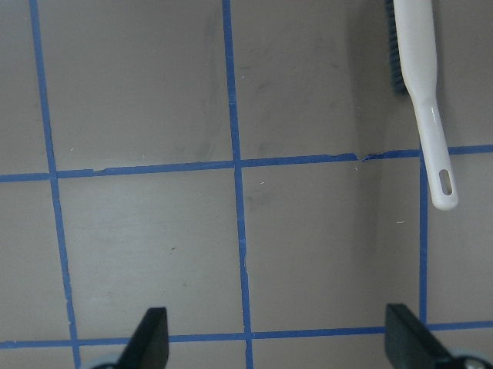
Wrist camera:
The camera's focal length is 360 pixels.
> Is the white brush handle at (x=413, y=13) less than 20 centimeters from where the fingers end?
No.
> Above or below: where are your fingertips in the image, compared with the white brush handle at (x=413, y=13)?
Below.
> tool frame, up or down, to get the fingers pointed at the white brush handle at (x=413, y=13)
Up.
